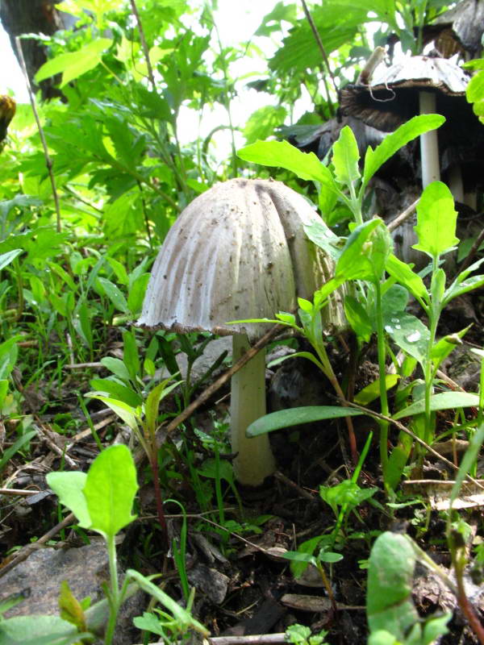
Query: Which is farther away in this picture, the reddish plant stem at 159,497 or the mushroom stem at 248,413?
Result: mushroom stem
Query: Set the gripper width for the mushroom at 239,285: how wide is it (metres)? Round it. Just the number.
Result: 0.06
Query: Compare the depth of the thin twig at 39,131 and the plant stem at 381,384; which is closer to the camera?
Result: plant stem
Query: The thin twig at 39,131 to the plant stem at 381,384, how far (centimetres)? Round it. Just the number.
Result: 26
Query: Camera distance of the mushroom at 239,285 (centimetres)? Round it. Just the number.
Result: 27
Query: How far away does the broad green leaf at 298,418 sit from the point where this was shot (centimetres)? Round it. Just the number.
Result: 25
